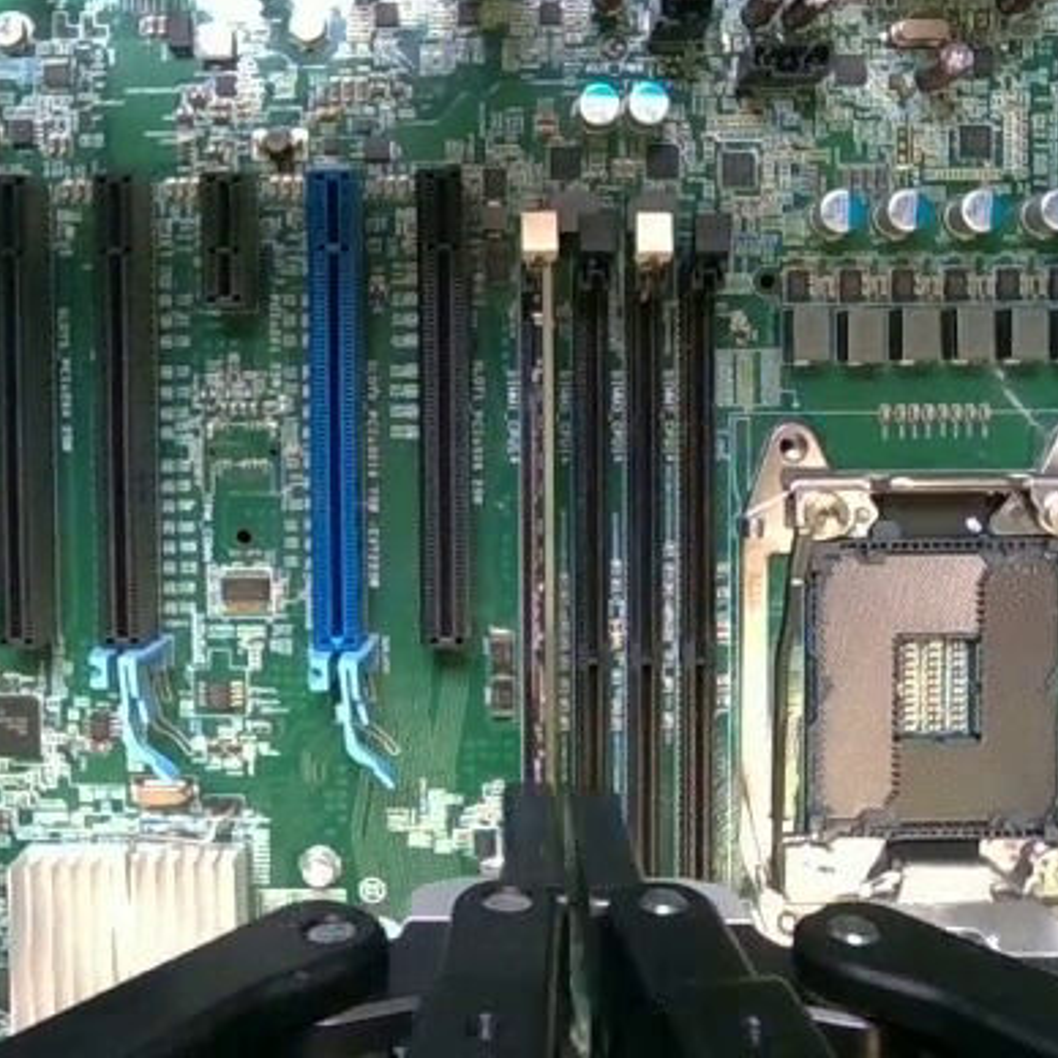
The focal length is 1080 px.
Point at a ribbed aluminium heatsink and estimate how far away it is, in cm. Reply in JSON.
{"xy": [110, 909], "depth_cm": 20.6}
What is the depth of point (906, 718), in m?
0.21
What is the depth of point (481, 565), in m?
0.21
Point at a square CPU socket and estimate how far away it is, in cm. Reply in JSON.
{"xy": [942, 691], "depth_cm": 20.9}
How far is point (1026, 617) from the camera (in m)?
0.21
